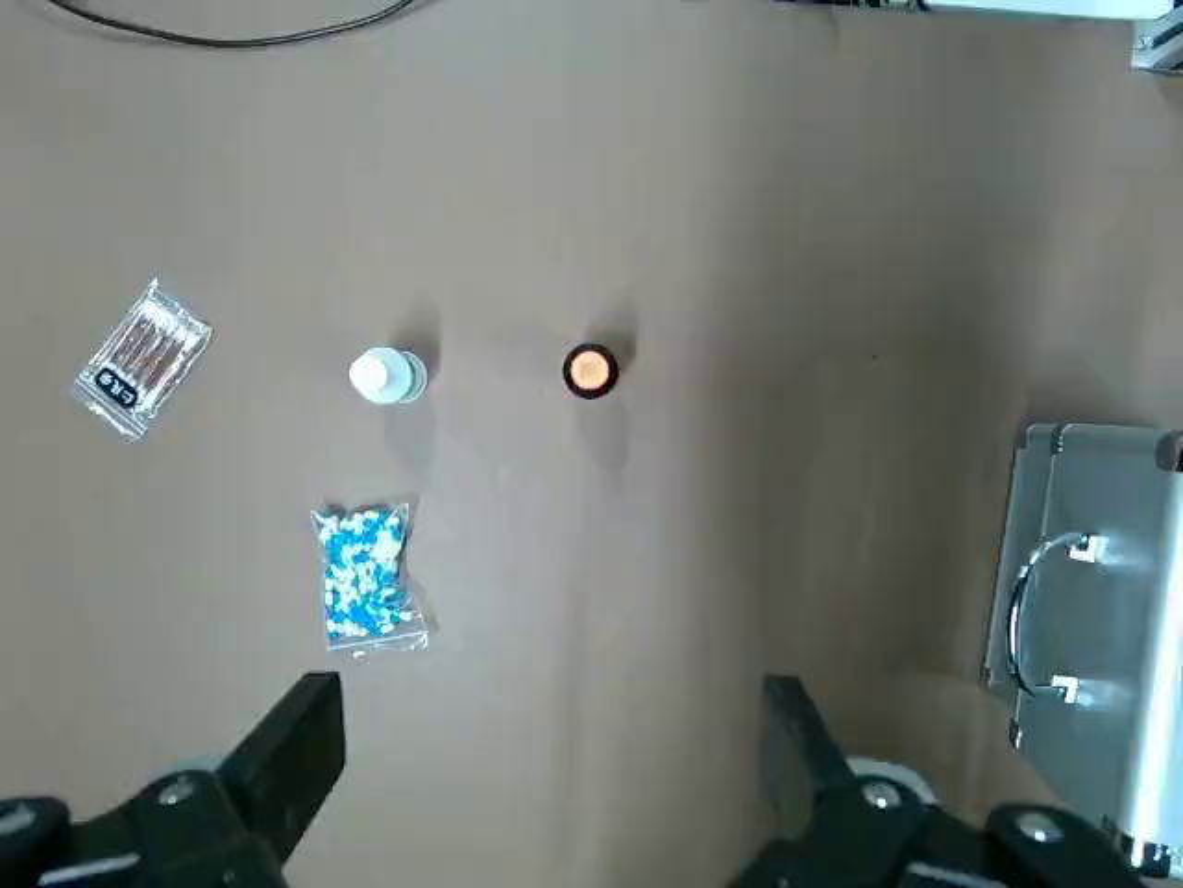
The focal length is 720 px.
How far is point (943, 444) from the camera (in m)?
0.648
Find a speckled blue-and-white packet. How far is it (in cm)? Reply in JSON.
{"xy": [372, 609], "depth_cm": 65.6}
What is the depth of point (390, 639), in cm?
66.3
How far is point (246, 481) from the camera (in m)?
0.656
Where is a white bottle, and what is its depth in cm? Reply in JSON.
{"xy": [389, 374], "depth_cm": 55.7}
